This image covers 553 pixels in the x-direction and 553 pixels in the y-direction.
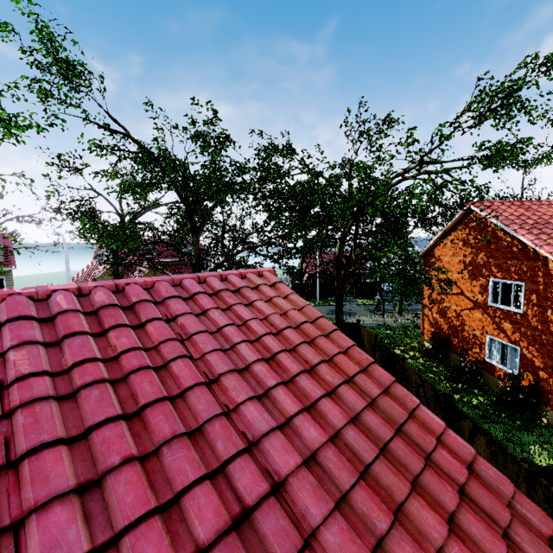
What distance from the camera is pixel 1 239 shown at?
2708 cm

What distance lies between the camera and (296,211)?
49.6ft

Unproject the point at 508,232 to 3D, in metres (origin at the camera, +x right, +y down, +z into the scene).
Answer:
(11.11, -2.13, 13.24)

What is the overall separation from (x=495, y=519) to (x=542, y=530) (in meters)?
0.76

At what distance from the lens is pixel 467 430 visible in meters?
8.45

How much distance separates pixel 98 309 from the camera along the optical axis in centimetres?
417

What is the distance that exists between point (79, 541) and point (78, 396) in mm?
1342

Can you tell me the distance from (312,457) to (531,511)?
128 inches

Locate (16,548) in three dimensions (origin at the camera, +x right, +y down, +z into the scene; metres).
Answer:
(-1.89, 1.98, 2.02)

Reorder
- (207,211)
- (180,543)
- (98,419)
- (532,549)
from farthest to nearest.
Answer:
1. (207,211)
2. (532,549)
3. (98,419)
4. (180,543)

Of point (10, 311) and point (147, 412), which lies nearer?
point (147, 412)

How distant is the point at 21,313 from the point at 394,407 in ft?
18.3

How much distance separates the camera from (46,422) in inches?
104

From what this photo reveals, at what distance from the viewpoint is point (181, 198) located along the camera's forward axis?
52.5 feet

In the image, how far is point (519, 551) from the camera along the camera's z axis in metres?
3.36

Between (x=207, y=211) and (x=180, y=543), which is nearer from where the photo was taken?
(x=180, y=543)

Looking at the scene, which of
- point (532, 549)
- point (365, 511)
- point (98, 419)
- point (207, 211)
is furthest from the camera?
point (207, 211)

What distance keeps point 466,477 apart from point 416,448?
0.67m

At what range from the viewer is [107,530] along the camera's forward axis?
2244 millimetres

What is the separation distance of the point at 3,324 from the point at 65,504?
2.43 metres

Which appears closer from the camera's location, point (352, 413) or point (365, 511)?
point (365, 511)

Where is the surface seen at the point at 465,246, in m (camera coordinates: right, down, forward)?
(11.09, -1.75, 16.23)

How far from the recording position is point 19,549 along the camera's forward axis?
2016mm
